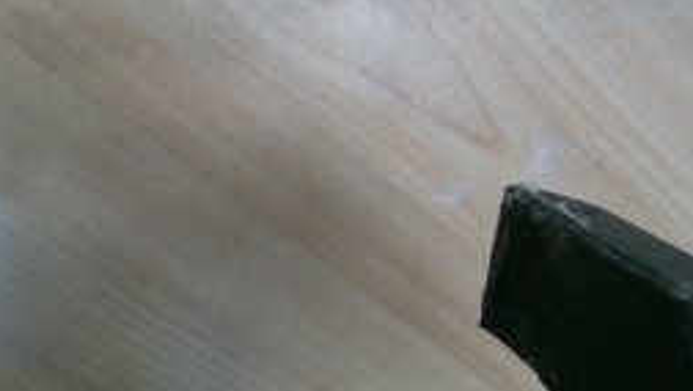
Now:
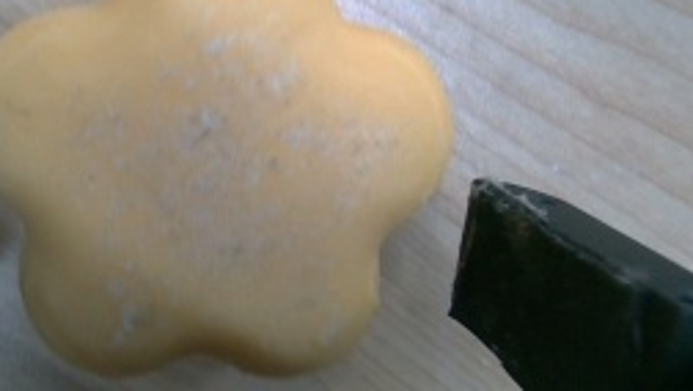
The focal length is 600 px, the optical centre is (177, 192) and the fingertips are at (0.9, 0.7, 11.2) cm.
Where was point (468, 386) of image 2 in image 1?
[569, 37]
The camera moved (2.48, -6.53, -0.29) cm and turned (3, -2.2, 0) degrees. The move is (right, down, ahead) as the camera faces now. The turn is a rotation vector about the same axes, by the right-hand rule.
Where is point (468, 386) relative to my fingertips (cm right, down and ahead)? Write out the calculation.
Match in image 1: (569, 37)
Lens distortion: small
Without the rotation = (569, 37) rotated by (-3, 2.2, 0) degrees = (598, 66)
Shift in y = 66 - 386 = -320 px
Pixels from centre = 66 - 192 = -126 px
Depth = (focal length * move down - pixels from centre * move ahead) / shift = (600 * (-6.53) - (-126) * (-0.29)) / (-320) = (-3918 - 36.54) / (-320) = -3954.54 / (-320) = 12.4 cm
Right of the camera = (x - centre x) * depth / focal length = (468 - 177) * 12.4 / 600 = 6.0 cm
Down from the camera = (y - centre y) * depth / focal length = (386 - 192) * 12.4 / 600 = 4.0 cm
Offset = (right, down, depth) - fingertips = (6.0, 4.0, 12.4) - (0.9, 0.7, 11.2) = (5.1, 3.3, 1.2) cm
Is that point where the fingertips would close? no
